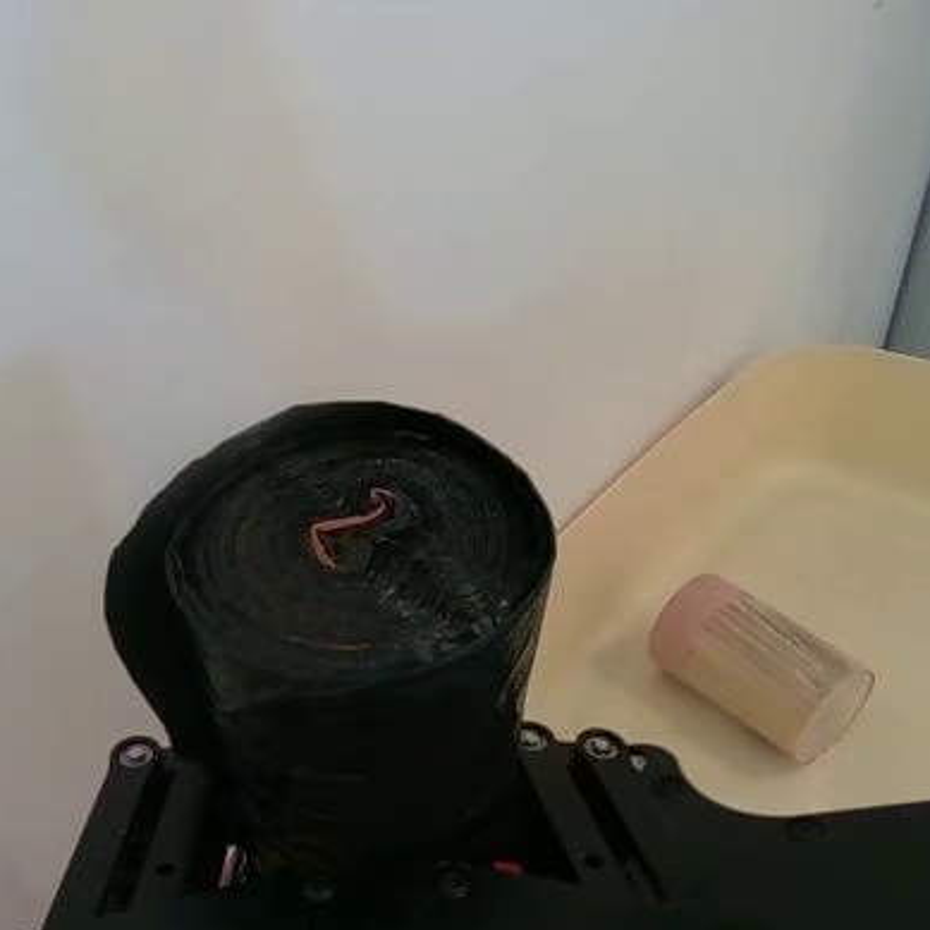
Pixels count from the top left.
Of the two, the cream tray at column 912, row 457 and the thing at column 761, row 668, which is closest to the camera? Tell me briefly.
Going with the thing at column 761, row 668.
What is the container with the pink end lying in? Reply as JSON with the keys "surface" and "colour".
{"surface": "tray", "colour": "cream"}
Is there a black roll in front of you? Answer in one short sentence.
Yes, there is a black roll in front of you.
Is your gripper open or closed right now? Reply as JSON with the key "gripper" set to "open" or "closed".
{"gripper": "open"}
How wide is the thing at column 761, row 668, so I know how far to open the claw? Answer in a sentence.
That'd be about 4.9 cm.
